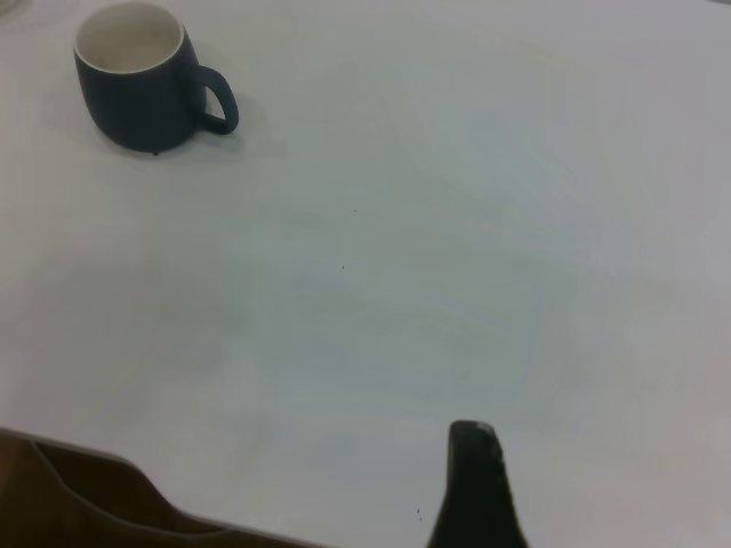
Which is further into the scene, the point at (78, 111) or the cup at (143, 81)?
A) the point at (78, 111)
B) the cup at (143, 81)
A) the point at (78, 111)
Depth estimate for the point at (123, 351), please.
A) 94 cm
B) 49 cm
B) 49 cm
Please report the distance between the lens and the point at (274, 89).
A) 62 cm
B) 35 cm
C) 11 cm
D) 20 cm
A) 62 cm
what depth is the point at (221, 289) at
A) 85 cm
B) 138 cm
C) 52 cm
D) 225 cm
C) 52 cm
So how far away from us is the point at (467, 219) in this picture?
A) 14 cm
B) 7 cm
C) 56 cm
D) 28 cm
C) 56 cm
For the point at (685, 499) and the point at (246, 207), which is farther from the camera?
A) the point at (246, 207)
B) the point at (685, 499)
A) the point at (246, 207)
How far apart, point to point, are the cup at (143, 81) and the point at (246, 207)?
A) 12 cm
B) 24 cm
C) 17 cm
A) 12 cm
